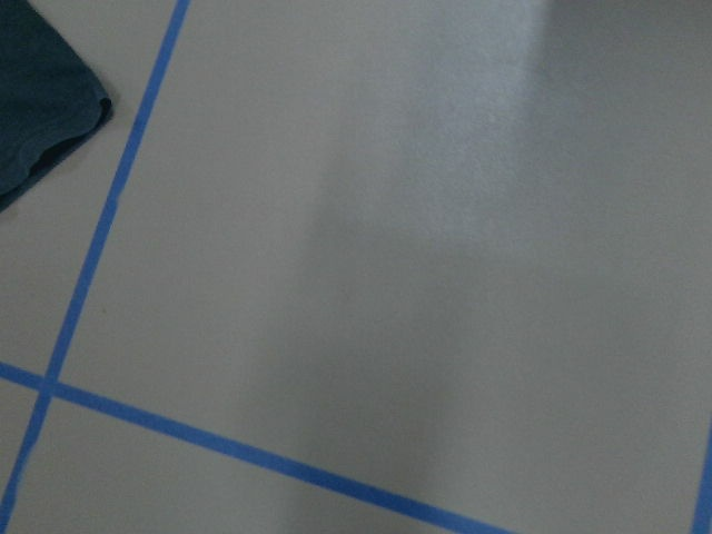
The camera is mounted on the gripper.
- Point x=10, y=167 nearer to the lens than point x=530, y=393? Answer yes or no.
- No.
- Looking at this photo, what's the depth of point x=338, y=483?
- 30.9 centimeters.
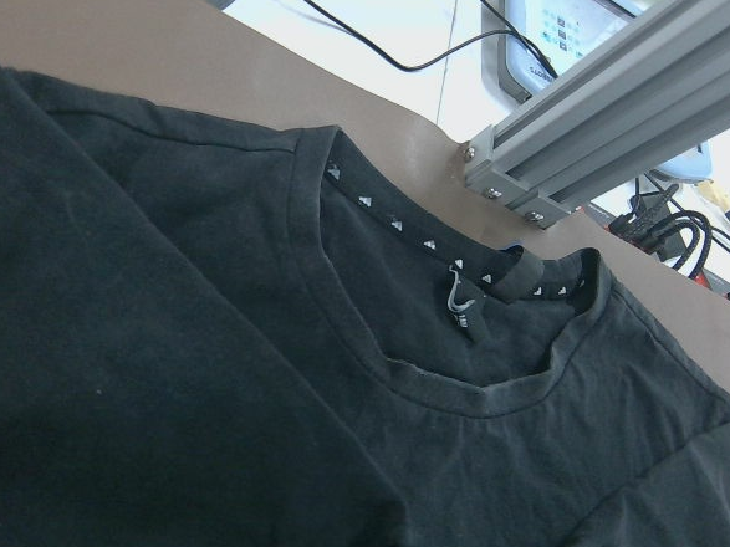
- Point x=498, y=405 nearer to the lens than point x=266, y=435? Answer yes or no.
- No.
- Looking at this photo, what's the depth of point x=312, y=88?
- 30.1 centimeters.
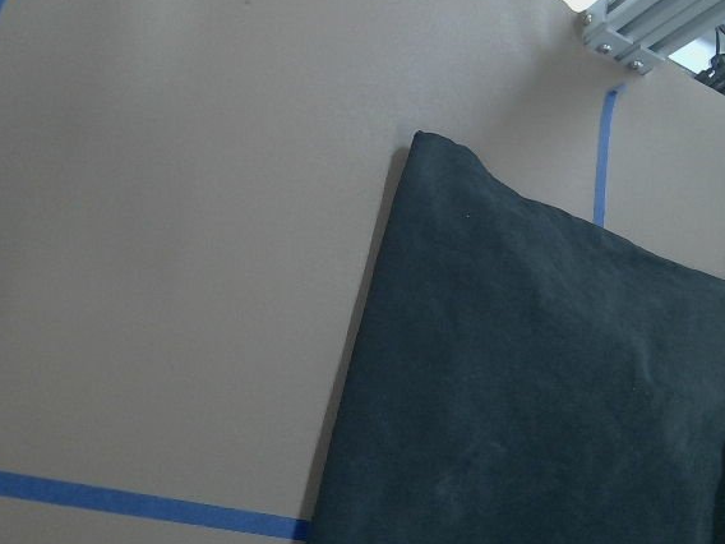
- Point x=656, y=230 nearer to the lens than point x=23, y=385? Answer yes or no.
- No.
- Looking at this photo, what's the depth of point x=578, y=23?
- 46.8 centimeters.
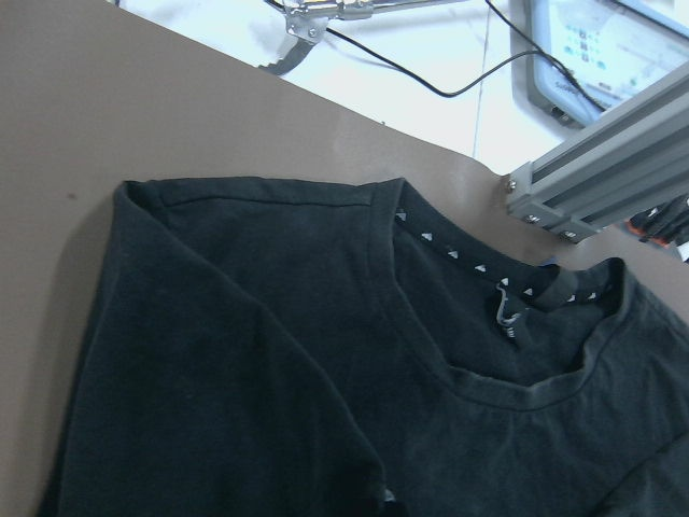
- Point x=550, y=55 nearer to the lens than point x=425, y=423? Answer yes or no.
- No.
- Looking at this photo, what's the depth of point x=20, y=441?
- 20.2 centimeters.
